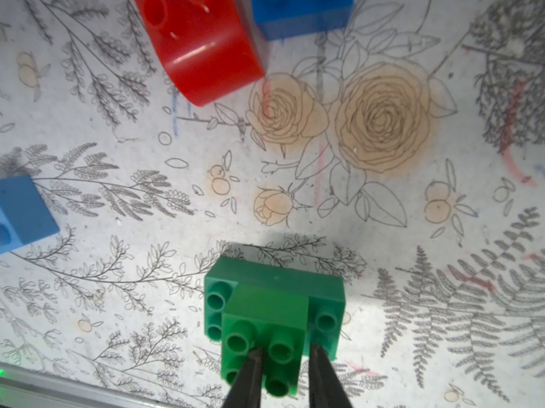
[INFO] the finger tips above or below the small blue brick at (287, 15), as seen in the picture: below
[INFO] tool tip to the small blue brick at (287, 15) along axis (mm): 35
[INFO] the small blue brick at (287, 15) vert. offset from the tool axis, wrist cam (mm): 106 up
